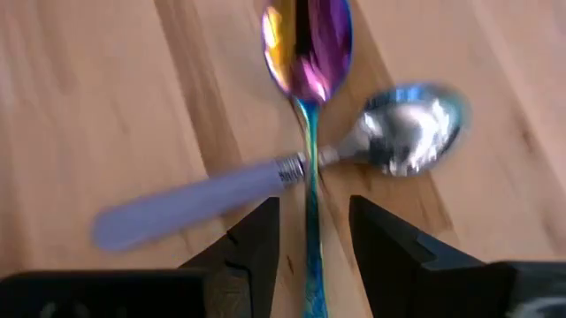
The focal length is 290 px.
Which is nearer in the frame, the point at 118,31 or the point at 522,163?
the point at 522,163

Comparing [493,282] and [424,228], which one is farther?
[424,228]

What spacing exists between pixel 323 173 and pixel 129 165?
0.275 ft

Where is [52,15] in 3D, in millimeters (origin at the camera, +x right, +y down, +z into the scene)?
(-112, -69, 136)

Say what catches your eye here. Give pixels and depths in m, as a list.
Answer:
- silver spoon [388,140]: 0.109 m

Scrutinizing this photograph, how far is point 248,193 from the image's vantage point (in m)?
0.113

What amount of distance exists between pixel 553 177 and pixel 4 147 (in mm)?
234

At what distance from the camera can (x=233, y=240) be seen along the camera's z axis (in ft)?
0.228

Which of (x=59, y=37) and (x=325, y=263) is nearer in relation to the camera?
(x=325, y=263)

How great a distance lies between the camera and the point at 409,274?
63mm

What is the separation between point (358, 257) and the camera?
9.4 centimetres

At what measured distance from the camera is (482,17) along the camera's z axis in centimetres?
11.8

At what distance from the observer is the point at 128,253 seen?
122 millimetres

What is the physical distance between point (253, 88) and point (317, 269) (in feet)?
0.259

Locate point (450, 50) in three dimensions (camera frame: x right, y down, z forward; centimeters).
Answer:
(6.7, -4.5, 11.8)

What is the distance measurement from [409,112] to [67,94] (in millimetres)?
149

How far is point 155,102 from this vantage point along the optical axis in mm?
127

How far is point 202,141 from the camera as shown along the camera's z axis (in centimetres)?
12.3
